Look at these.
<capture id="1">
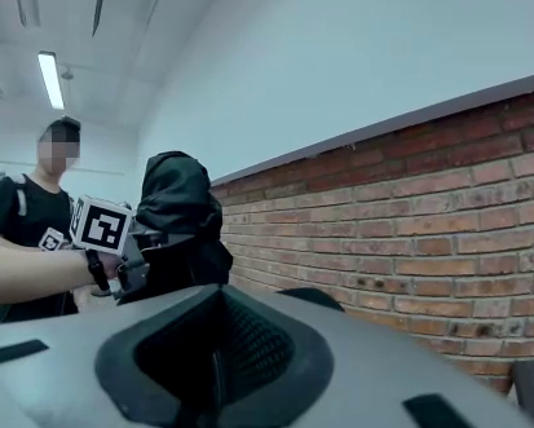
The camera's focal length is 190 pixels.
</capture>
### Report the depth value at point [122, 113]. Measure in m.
around 2.197 m

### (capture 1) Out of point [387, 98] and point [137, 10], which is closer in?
point [387, 98]

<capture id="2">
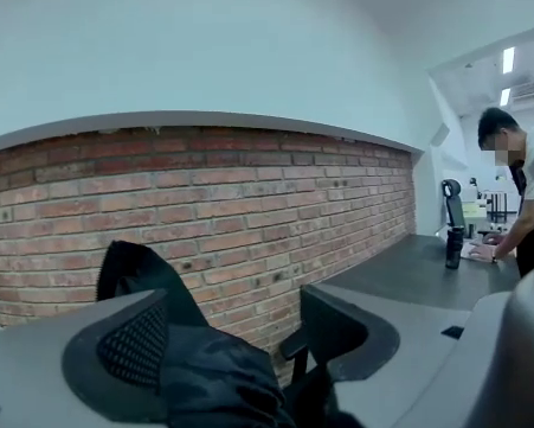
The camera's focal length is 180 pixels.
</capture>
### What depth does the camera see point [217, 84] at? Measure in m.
around 0.440 m

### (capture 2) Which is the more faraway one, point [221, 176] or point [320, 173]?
point [320, 173]

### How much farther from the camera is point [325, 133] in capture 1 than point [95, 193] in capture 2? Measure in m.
0.198 m

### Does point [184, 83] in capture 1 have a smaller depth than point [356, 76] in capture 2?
no

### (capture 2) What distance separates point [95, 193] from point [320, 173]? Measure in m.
around 0.874 m

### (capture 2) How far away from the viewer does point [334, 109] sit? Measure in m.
around 0.692 m

